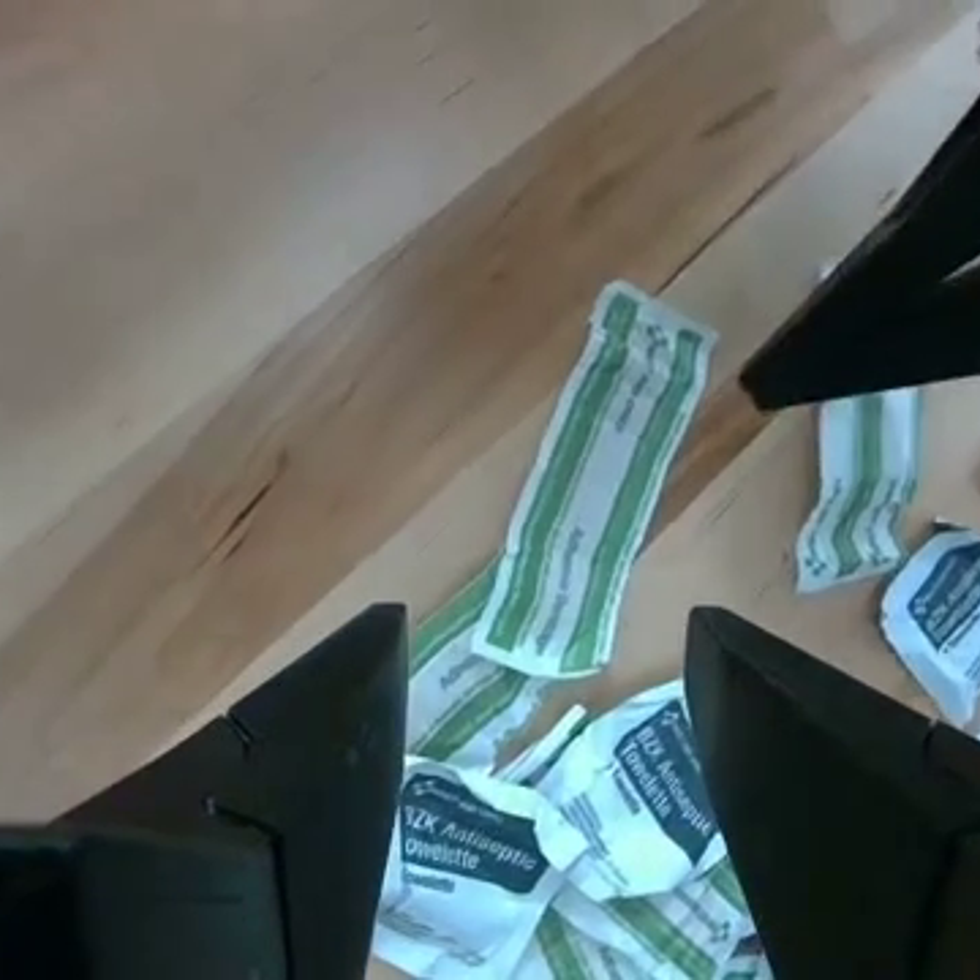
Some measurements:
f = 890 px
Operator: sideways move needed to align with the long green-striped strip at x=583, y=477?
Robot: Right: 1.5 cm
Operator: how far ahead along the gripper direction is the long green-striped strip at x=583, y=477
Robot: 8.5 cm
